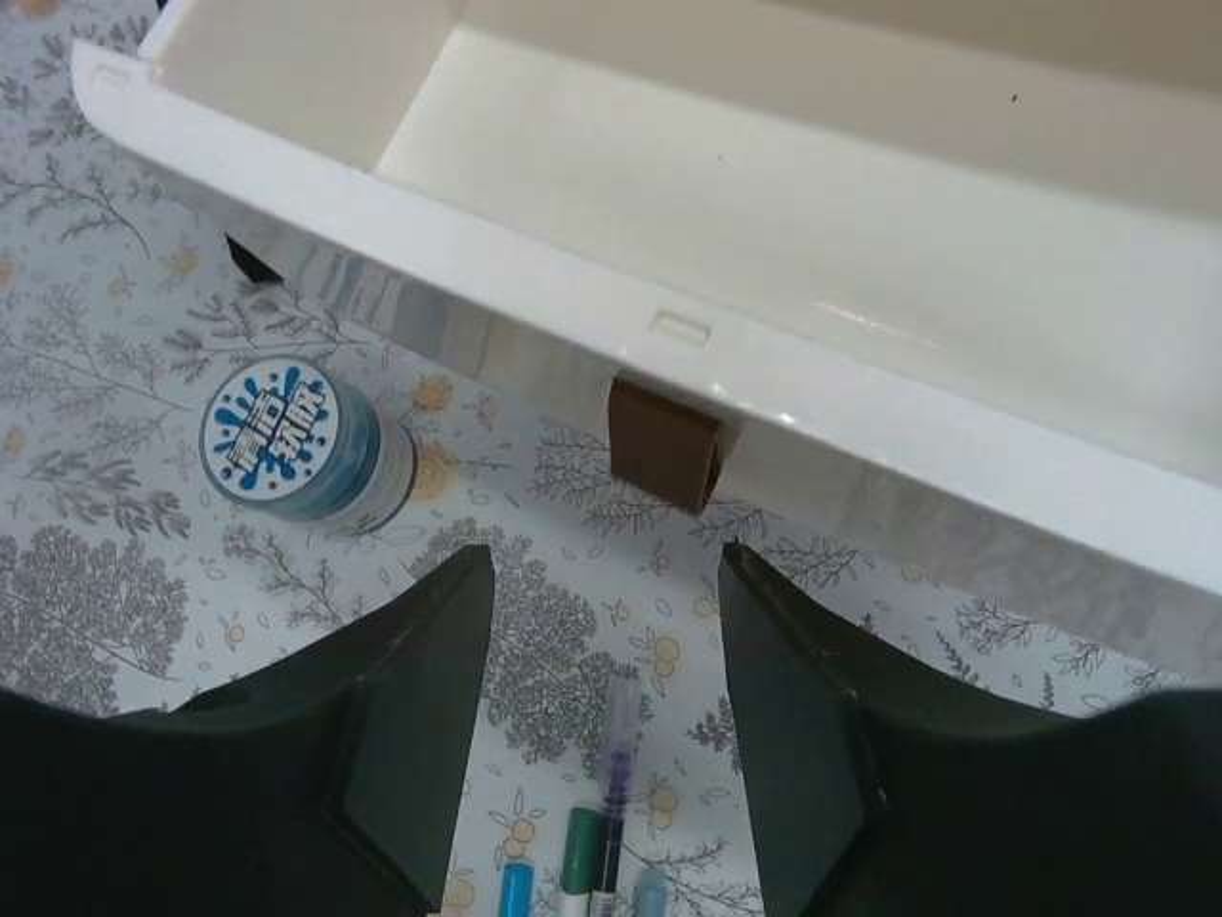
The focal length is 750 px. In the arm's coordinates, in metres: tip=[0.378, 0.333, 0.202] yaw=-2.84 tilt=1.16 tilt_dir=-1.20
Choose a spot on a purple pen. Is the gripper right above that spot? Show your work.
Purple pen: at (621, 715)
Spot straight below the gripper: (680, 628)
Offset right in the image ≈ -0.026 m
Offset up in the image ≈ -0.035 m
Image right, in the arm's axes = (cos(yaw), sin(yaw)) = (cos(-2.84), sin(-2.84)) = (-0.955, -0.297)
Image up, in the arm's axes = (-sin(yaw), cos(yaw)) = (0.297, -0.955)
Move = offset right × image right + offset up × image up = -0.026 × (-0.955, -0.297) + (-0.035) × (0.297, -0.955) = (0.014, 0.041) m
Target = tip + move = (0.378, 0.333) + (0.014, 0.041) = (0.392, 0.374) m
Length of the move = √(0.014² + 0.041²) = 0.043 m
Lined up (within 0.02 m)? 0.043 ≥ 0.02, so no
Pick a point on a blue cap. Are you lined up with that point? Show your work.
Blue cap: at (520, 874)
Spot straight below the gripper: (680, 628)
Offset right in the image ≈ -0.068 m
Offset up in the image ≈ -0.097 m
Image right, in the arm's axes = (cos(yaw), sin(yaw)) = (cos(-2.84), sin(-2.84)) = (-0.955, -0.297)
Image up, in the arm's axes = (-sin(yaw), cos(yaw)) = (0.297, -0.955)
Move = offset right × image right + offset up × image up = -0.068 × (-0.955, -0.297) + (-0.097) × (0.297, -0.955) = (0.036, 0.113) m
Target = tip + move = (0.378, 0.333) + (0.036, 0.113) = (0.414, 0.446) m
Length of the move = √(0.036² + 0.113²) = 0.119 m
Lined up (within 0.02 m)? 0.119 ≥ 0.02, so no
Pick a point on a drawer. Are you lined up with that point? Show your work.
Drawer: at (909, 234)
Spot straight below the gripper: (680, 628)
Offset right in the image ≈ 0.070 m
Offset up in the image ≈ 0.080 m
Image right, in the arm's axes = (cos(yaw), sin(yaw)) = (cos(-2.84), sin(-2.84)) = (-0.955, -0.297)
Image up, in the arm's axes = (-sin(yaw), cos(yaw)) = (0.297, -0.955)
Move = offset right × image right + offset up × image up = 0.070 × (-0.955, -0.297) + 0.080 × (0.297, -0.955) = (-0.043, -0.097) m
Target = tip + move = (0.378, 0.333) + (-0.043, -0.097) = (0.335, 0.236) m
Length of the move = √((-0.043)² + (-0.097)²) = 0.106 m
Lined up (within 0.02 m)? 0.106 ≥ 0.02, so no
